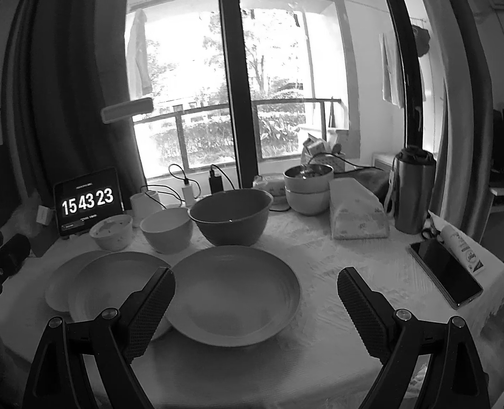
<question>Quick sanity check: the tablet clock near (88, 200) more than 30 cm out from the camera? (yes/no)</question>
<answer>Yes.</answer>
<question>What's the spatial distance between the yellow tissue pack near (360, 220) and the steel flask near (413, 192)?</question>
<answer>Roughly 12.1 cm.</answer>
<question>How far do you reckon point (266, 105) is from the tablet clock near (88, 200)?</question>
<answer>Roughly 192.8 cm.</answer>
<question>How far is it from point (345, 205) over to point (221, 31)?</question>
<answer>Roughly 69.2 cm.</answer>
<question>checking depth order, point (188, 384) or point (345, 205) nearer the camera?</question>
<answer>Point (188, 384).</answer>
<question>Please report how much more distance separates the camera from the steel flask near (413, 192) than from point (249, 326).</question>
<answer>Roughly 8.6 cm.</answer>
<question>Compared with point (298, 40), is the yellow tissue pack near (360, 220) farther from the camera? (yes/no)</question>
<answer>No.</answer>
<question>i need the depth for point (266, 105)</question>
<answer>Roughly 205.5 cm.</answer>
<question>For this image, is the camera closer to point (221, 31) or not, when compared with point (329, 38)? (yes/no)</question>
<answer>Yes.</answer>
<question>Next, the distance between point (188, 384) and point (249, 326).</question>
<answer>Roughly 10.5 cm.</answer>
